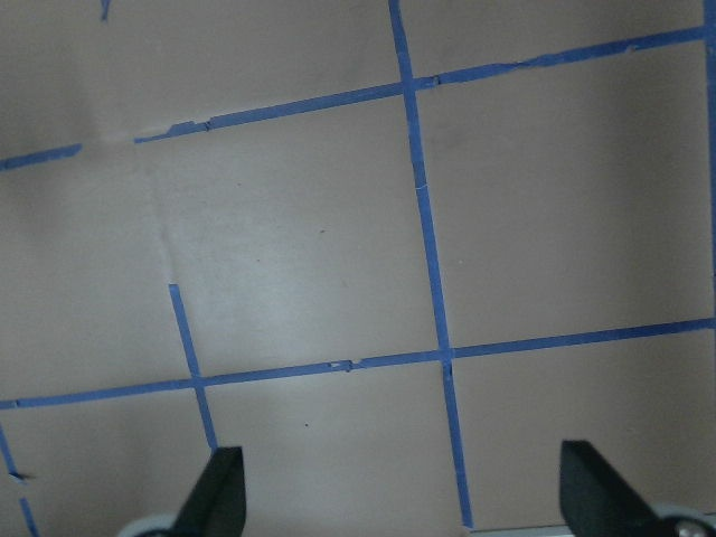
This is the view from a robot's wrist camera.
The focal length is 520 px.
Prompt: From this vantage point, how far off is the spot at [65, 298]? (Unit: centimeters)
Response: 51.6 centimeters from the camera.

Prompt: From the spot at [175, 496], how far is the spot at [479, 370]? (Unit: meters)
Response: Around 0.349 meters, point to point.

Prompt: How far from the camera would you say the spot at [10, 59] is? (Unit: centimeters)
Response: Close to 47.0 centimeters.

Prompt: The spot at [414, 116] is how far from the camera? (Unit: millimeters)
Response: About 442 millimeters from the camera.

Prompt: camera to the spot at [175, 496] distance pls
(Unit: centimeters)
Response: Around 55.4 centimeters.

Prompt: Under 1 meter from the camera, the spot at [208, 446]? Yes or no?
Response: yes

